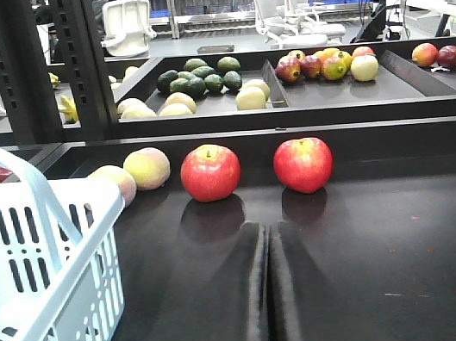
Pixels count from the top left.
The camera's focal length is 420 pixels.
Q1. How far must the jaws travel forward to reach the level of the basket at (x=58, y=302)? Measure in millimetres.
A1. 144 mm

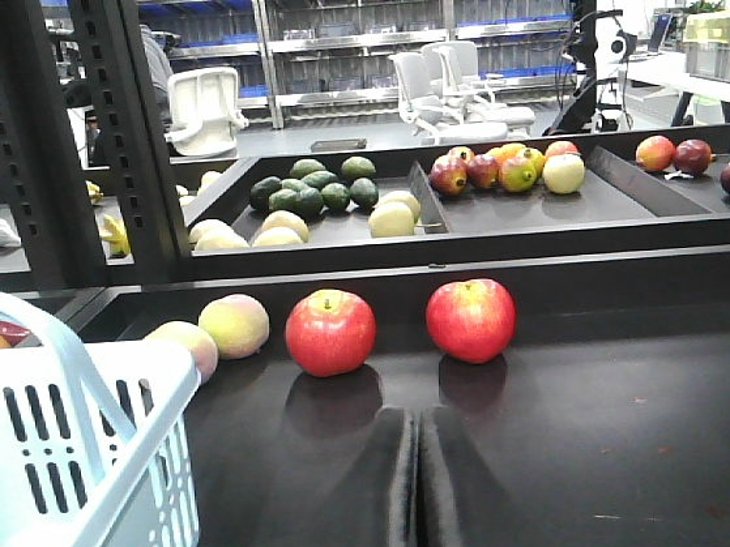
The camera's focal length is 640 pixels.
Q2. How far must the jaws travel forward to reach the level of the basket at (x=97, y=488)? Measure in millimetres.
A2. 162 mm

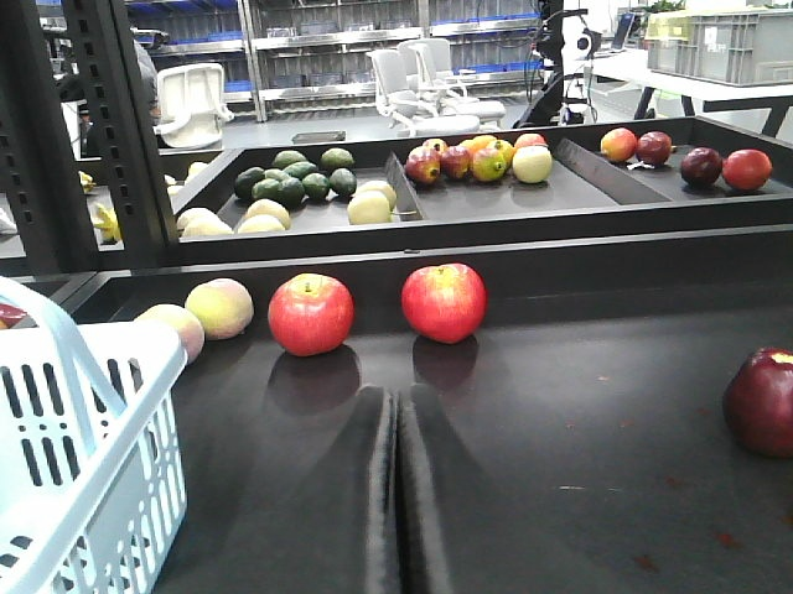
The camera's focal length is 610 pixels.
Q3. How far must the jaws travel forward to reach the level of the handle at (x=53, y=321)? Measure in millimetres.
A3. 174 mm

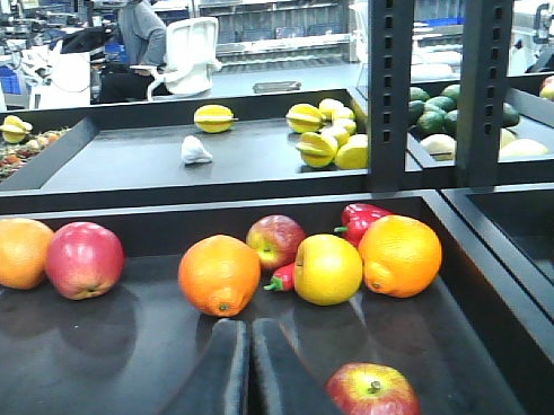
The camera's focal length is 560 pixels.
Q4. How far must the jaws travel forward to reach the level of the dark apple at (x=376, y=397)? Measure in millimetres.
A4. 225 mm

